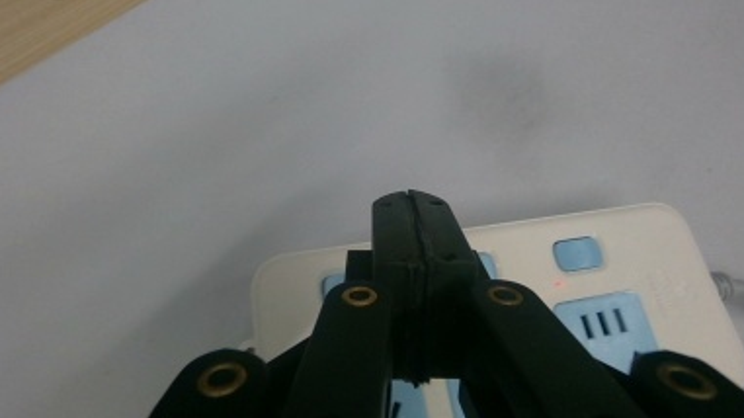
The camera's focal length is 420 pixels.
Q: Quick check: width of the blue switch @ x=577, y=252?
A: 1.1 centimetres
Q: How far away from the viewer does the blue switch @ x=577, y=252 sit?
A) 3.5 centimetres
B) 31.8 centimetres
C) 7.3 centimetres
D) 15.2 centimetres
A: D)
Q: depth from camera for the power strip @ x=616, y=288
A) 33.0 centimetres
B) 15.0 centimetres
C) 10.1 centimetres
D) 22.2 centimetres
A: B)
